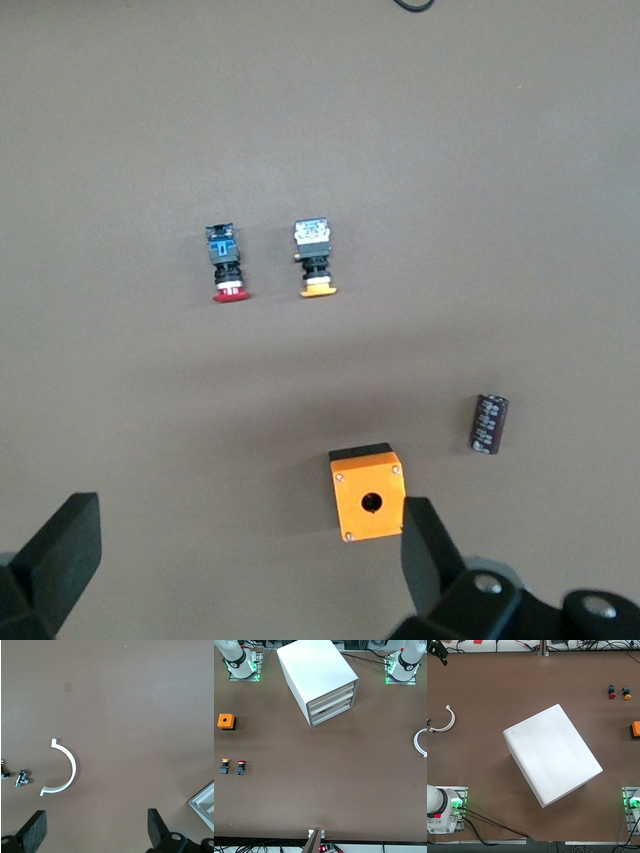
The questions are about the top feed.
- camera to the small black cylinder at <489, 424> distance pls
- 578 mm
- Give me the range from the camera to the point at <482, 539>.
- 619 mm
- Camera distance of the point at <110, 428>?
- 578 mm
- Is the point at <187, 456> less than 200 mm out from the lens? Return a boolean.
- false
